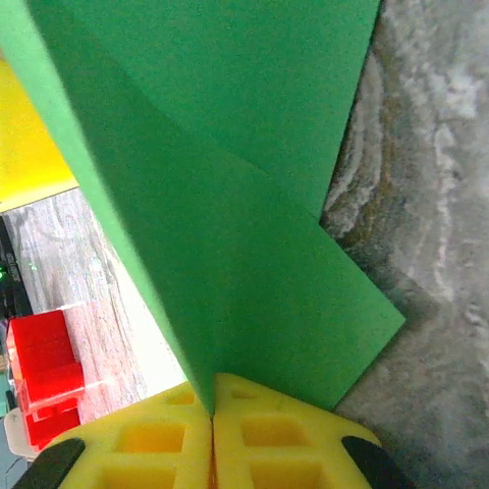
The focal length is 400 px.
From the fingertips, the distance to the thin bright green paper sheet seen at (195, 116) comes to 63 mm.
